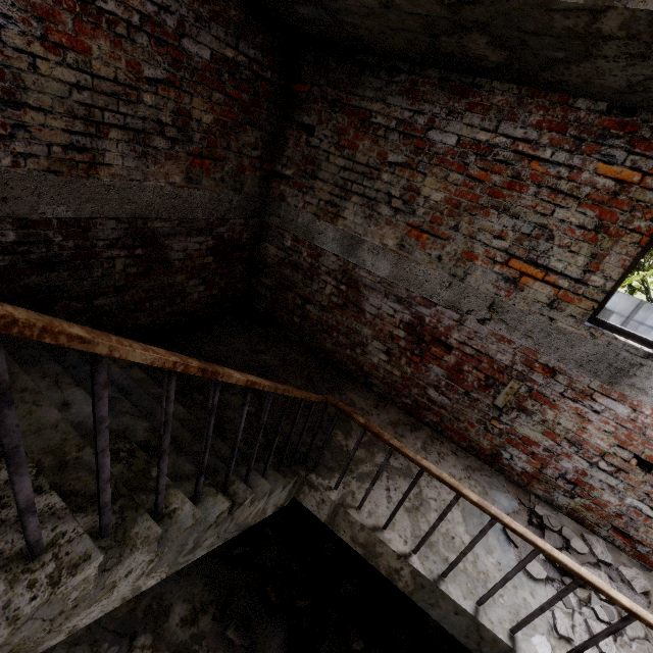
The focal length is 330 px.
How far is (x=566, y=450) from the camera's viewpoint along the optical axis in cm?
314

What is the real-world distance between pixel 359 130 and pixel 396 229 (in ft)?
3.54

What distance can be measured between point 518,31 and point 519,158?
1082 mm

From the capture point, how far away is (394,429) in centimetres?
367

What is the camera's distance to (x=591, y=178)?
2541mm

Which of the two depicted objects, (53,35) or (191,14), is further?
(191,14)

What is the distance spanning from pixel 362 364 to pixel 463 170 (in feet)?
7.73

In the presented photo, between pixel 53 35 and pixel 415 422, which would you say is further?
pixel 415 422

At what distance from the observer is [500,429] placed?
3420 mm

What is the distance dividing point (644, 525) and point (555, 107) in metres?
3.71

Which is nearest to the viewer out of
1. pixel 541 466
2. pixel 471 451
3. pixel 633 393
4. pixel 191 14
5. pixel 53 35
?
pixel 53 35

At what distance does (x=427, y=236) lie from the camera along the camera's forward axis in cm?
330

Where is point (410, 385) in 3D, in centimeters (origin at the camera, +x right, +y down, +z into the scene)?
(99, 69, 384)

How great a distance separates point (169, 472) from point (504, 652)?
254 centimetres

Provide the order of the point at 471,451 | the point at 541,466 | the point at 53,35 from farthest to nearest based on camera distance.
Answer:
the point at 471,451 → the point at 541,466 → the point at 53,35

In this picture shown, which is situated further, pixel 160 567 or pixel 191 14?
pixel 191 14

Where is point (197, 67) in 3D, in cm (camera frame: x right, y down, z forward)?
(-111, -223, 281)

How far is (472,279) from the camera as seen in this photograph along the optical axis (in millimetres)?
3180

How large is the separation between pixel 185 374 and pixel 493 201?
11.1 ft

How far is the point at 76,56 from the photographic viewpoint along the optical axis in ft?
7.11

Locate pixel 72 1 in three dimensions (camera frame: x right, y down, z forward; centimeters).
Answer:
(-158, -203, 204)

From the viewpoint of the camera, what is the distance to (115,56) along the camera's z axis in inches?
91.9

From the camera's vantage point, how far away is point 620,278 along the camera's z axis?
2.69 m
